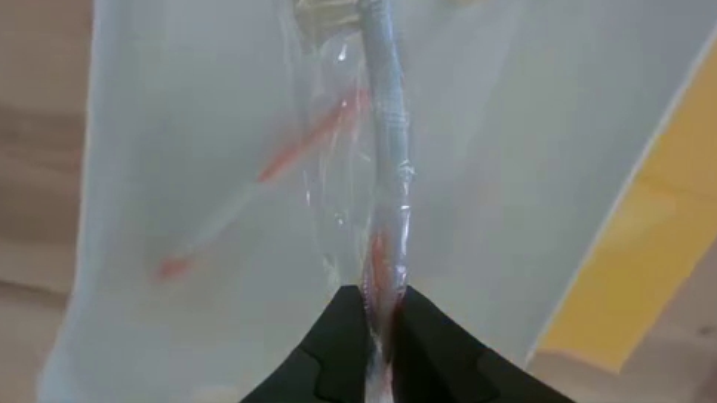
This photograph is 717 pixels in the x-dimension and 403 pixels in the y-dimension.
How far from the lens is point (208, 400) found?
23.0cm

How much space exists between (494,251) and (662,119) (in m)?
0.09

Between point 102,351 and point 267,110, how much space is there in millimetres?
137

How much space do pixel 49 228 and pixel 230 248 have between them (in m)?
0.07

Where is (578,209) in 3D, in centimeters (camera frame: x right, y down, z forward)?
(9.7, 0.4, 21.7)

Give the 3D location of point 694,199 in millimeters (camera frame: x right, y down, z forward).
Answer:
(151, -1, 221)

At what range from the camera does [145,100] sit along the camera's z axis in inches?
6.78

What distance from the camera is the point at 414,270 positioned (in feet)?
0.72

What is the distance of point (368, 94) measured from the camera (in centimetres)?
17.8

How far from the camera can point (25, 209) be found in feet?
0.60

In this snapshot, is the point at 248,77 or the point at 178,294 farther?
the point at 178,294

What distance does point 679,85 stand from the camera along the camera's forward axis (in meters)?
0.20

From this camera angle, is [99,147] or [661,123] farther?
[661,123]

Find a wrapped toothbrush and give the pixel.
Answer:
(382,123)

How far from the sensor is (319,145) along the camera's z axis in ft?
0.61

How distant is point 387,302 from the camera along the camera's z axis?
0.10 metres

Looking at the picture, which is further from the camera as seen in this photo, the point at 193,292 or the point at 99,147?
the point at 193,292

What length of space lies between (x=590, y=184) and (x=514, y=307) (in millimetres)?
68
